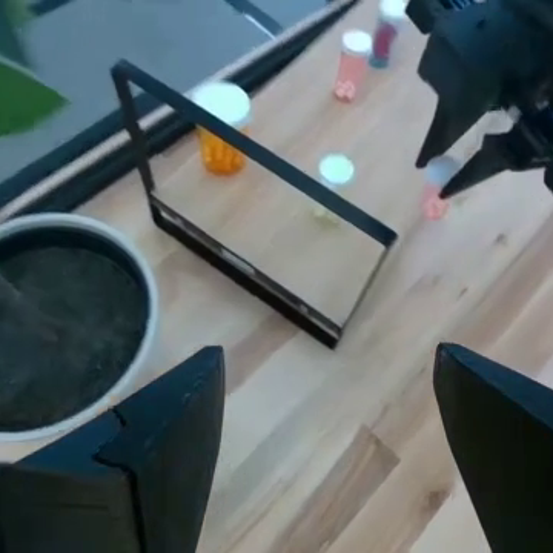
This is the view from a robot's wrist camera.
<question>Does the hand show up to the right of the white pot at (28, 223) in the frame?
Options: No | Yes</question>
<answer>Yes</answer>
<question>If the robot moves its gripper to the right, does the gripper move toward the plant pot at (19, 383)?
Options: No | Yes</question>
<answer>No</answer>
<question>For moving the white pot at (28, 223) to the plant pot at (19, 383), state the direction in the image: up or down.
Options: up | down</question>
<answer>down</answer>
